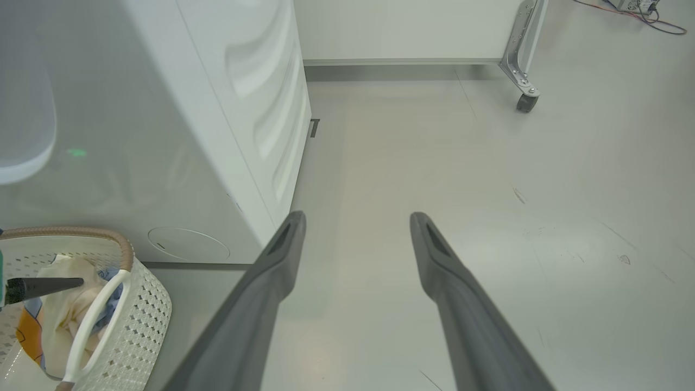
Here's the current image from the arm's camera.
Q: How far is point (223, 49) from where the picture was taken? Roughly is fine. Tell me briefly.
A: About 26 centimeters from the camera.
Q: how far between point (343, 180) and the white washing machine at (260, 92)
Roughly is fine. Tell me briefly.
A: Approximately 26 centimeters.
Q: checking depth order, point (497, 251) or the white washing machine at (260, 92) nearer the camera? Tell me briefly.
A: Should be the white washing machine at (260, 92).
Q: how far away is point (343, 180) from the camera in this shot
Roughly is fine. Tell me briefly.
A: Maybe 57 centimeters.
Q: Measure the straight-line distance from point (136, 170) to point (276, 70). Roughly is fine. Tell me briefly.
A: The distance is about 25 centimeters.
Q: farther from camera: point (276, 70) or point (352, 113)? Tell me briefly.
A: Point (352, 113).
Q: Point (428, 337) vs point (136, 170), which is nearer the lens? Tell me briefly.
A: I'd say point (136, 170).
